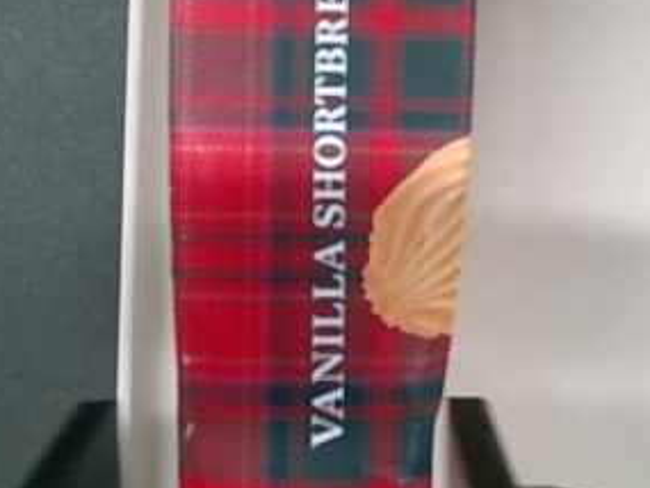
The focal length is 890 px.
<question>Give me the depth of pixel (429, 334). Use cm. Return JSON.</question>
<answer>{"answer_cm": 12.2}</answer>
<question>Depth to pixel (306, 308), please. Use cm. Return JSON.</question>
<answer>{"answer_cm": 12.0}</answer>
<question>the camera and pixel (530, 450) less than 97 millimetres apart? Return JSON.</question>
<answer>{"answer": false}</answer>
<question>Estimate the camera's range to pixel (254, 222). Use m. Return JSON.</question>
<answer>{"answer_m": 0.118}</answer>
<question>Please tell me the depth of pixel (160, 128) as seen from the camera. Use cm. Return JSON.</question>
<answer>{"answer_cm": 21.4}</answer>
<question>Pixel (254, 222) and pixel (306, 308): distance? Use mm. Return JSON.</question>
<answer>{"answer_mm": 14}</answer>
